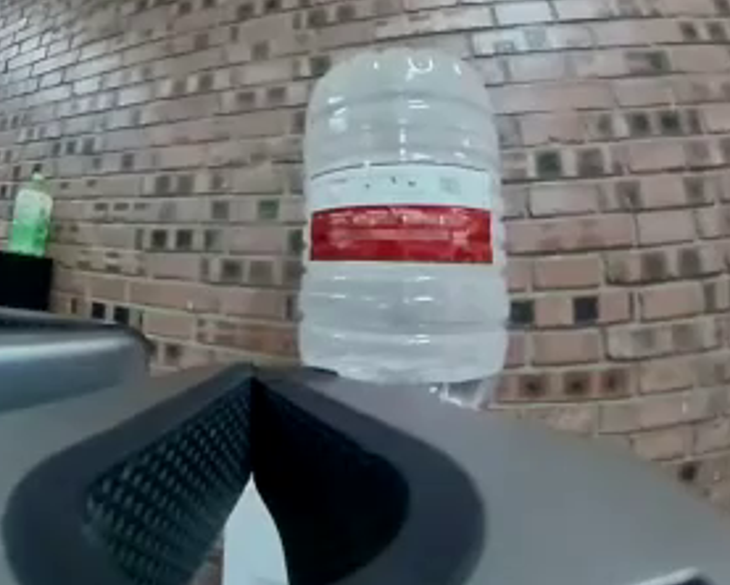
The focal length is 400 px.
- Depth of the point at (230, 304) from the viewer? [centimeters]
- 74.6 centimeters.
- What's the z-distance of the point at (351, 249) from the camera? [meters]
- 0.402 meters.
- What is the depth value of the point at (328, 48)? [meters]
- 0.697 meters.
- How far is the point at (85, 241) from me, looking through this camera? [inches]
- 31.3 inches.
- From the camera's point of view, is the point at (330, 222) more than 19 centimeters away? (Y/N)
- Y.
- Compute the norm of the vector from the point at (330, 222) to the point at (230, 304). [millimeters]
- 408 millimeters.
